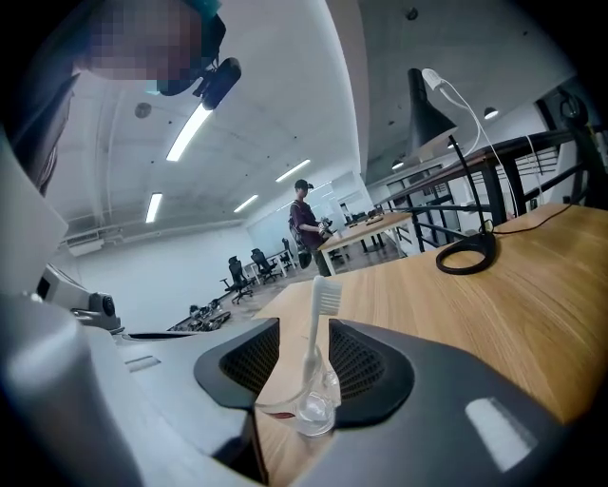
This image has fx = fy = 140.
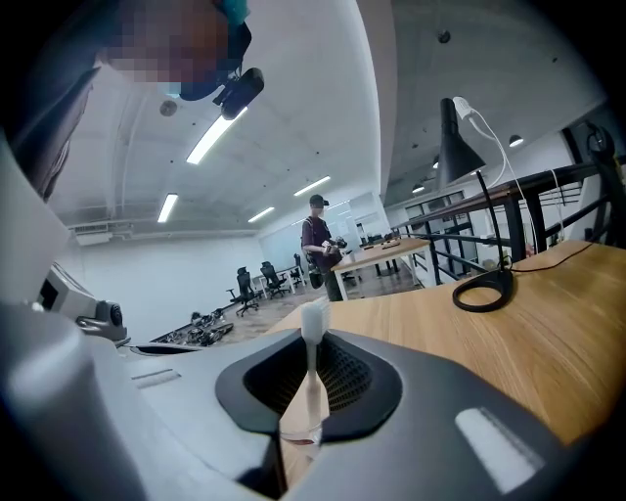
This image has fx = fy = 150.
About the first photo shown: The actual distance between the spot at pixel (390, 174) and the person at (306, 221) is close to 4.6 m.
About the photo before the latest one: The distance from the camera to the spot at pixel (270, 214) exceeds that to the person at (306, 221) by 3.2 m.
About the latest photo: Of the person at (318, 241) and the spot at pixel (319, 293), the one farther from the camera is the spot at pixel (319, 293).
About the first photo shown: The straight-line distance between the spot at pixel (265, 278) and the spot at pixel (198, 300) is 2.3 m.
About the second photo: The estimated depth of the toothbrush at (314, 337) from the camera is 0.1 m.
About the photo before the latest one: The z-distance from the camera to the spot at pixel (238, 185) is 4.6 m.
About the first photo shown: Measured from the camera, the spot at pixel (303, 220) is 2.0 m away.
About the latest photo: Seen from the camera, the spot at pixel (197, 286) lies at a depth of 3.7 m.
